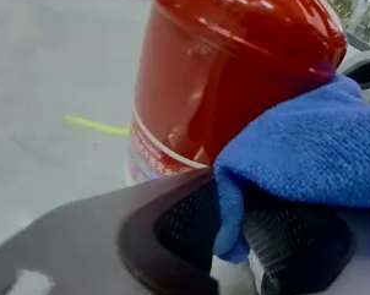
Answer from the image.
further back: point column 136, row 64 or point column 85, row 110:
point column 136, row 64
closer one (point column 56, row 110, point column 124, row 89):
point column 56, row 110
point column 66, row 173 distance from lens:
38.7 centimeters
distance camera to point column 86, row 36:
67.6 centimeters
